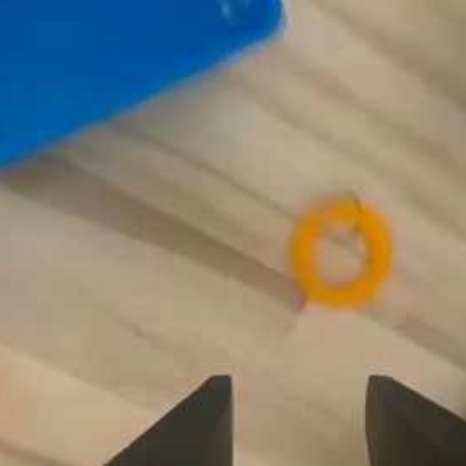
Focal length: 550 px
To drag the orange keychain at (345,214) toward the centre of the photo, which way should it be pulled, left or right?
a: right
b: left
Answer: b
Facing the same way as the lens, would the orange keychain be off to your left or right?
a: right
b: left
Answer: a
